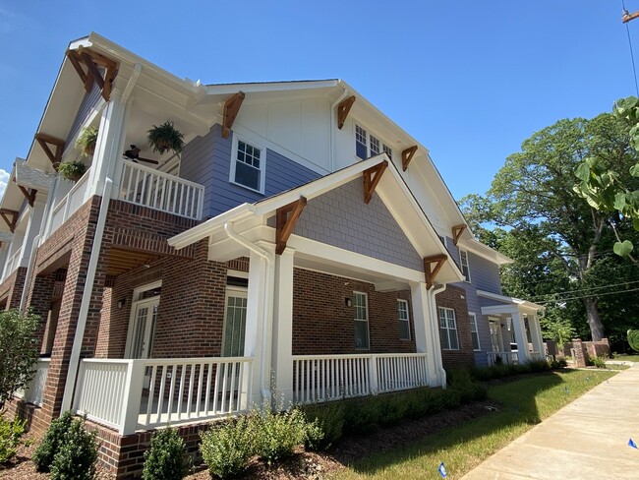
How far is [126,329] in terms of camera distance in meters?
10.9

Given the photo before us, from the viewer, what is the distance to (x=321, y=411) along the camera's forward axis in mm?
6129

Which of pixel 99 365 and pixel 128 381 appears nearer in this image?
pixel 128 381

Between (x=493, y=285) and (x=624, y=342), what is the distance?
21433 millimetres

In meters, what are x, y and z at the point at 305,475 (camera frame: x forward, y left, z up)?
(4.91, 0.19, -3.11)

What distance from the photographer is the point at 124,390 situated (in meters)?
4.91

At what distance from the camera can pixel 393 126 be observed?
14375mm

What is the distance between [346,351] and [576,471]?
21.5 ft

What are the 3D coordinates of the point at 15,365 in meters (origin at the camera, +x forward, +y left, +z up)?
(7.57, 6.19, -2.55)

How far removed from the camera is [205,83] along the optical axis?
859 centimetres

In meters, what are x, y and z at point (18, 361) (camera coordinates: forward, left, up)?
(7.61, 6.16, -2.48)

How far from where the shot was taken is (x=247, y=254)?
24.6 ft

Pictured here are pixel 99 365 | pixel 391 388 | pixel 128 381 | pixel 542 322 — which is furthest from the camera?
pixel 542 322

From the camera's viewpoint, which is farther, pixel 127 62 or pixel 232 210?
pixel 127 62

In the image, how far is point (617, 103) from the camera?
2152 mm

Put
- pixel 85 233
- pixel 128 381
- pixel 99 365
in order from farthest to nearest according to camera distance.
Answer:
pixel 85 233
pixel 99 365
pixel 128 381

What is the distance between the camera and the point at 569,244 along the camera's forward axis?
34.8 meters

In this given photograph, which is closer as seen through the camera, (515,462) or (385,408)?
(515,462)

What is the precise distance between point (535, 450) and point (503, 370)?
11.0 meters

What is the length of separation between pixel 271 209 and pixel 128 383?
3308 millimetres

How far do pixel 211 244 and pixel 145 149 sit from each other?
15.8 ft

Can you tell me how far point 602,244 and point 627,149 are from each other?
840 centimetres

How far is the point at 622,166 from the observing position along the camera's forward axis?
27.1 m
